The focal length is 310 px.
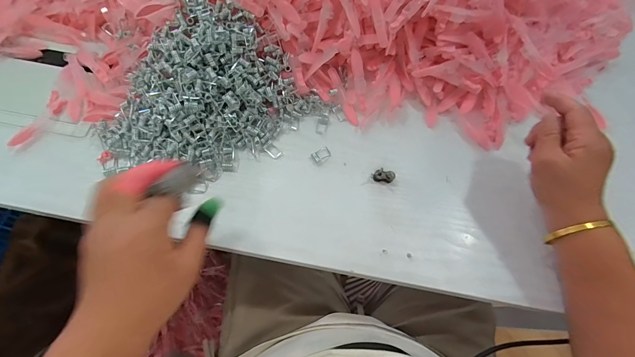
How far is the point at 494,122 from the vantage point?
39.0 centimetres

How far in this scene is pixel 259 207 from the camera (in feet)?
1.142

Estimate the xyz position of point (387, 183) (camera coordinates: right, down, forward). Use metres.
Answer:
(0.082, 0.006, 0.364)

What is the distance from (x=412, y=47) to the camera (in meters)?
0.385

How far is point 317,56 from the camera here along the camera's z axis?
37.8 cm

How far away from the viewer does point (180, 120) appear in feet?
1.147

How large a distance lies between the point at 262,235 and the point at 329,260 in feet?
0.252

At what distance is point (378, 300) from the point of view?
50.2cm

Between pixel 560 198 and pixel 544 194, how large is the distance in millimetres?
14

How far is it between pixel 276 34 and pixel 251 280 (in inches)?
13.24

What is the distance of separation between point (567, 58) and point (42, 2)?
732 mm

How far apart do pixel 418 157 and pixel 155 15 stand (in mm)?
358

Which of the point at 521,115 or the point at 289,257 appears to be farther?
the point at 521,115

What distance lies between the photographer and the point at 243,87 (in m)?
0.359

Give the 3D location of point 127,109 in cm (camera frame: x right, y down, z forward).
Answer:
(-22.4, -8.1, 36.6)

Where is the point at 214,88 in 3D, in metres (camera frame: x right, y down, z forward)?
(-0.118, -0.104, 0.357)

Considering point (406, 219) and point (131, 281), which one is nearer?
point (131, 281)

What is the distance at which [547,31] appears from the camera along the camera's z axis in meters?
0.422

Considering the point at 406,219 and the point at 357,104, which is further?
the point at 357,104

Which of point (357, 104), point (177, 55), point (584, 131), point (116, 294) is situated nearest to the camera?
point (116, 294)

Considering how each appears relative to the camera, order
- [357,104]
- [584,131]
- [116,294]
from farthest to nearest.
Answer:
[357,104] → [584,131] → [116,294]

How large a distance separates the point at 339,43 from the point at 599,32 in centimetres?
36.9

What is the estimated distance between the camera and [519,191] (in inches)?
14.79
